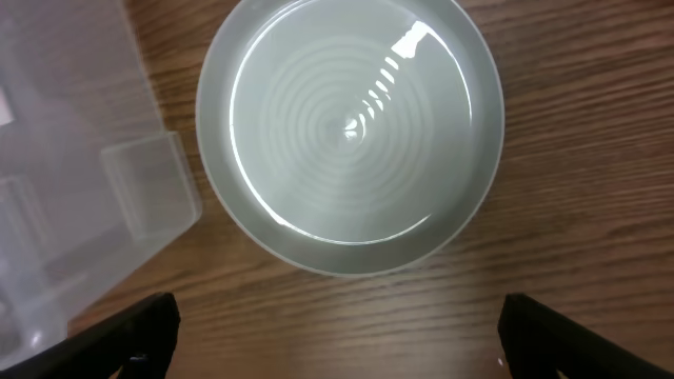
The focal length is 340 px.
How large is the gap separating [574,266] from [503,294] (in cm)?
4.4

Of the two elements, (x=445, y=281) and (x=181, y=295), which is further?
(x=181, y=295)

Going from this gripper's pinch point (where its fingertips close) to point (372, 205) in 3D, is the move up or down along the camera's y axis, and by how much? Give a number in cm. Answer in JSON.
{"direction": "up", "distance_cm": 2.3}

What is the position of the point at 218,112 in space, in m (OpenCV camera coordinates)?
(-0.077, -0.051, 0.227)

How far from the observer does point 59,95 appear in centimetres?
26.1

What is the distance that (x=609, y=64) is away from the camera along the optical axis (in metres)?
0.173

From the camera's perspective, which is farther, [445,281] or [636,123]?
[445,281]

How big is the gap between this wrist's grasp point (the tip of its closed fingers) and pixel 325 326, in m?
0.179

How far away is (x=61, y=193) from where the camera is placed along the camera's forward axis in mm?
276

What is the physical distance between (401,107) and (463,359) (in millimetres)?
178

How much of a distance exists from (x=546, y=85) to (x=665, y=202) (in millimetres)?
90

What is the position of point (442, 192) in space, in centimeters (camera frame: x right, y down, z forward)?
(6.7, 0.2, 21.1)

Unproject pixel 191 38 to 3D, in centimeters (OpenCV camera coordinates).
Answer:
(-9.5, -10.0, 22.7)

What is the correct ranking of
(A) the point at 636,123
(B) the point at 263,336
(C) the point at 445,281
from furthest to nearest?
(B) the point at 263,336
(C) the point at 445,281
(A) the point at 636,123

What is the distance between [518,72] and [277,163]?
0.508 ft

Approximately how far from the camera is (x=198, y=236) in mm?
268

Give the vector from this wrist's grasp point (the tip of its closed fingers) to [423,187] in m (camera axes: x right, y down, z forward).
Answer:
(0.056, -0.035, 0.119)

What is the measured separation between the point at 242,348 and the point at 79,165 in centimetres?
20.0

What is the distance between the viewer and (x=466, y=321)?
9.03 inches

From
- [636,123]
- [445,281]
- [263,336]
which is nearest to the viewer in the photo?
[636,123]

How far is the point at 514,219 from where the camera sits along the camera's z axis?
0.204 m

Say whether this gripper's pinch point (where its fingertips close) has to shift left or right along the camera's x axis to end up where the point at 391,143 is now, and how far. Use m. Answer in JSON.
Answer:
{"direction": "right", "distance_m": 0.036}

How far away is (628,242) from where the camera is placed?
0.192 m

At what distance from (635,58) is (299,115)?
0.596ft

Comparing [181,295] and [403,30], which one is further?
[181,295]

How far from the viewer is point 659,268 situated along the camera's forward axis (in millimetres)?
191

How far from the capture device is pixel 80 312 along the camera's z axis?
320 mm
